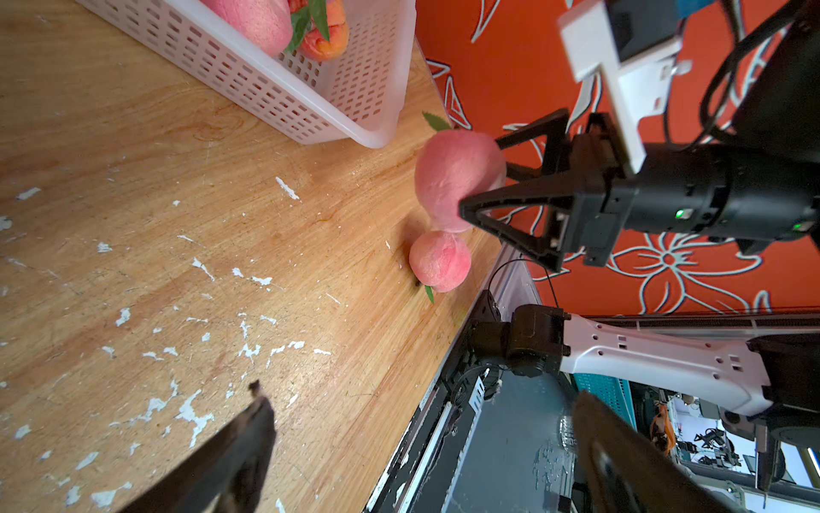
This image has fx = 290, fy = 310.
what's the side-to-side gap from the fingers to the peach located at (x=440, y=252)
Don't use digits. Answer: Right three centimetres
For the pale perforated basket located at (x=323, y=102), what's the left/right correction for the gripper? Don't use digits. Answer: Left seven centimetres
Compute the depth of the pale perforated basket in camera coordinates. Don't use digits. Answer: Twenty-one centimetres
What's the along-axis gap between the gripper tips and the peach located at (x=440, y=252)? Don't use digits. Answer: Twenty-six centimetres
